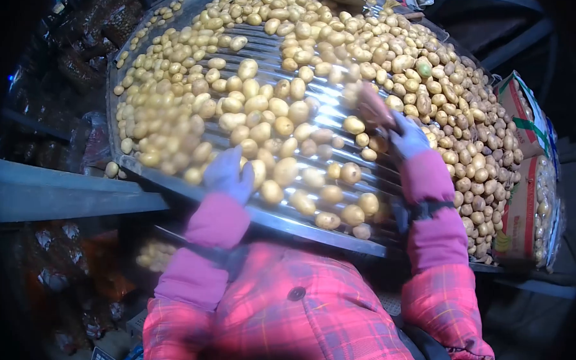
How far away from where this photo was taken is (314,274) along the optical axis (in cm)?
21.0

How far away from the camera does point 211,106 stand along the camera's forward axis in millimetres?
411

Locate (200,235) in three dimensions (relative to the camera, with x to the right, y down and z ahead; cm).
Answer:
(-13.9, 8.7, 28.4)

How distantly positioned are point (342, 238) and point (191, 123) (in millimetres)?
418

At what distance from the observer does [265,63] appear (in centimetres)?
47.6

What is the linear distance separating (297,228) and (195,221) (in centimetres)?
19.2

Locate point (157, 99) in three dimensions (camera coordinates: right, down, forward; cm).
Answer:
(-33.7, -20.6, 39.7)

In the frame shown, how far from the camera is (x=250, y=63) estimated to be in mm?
432

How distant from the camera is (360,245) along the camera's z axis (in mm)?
374

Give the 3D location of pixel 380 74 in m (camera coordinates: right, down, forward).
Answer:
(0.254, -0.294, 0.449)

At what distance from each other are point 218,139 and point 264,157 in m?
0.133

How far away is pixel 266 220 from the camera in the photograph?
0.391 metres

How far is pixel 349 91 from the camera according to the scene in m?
0.417

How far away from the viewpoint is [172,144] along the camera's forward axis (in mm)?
398

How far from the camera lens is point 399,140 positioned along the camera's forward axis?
1.098 ft
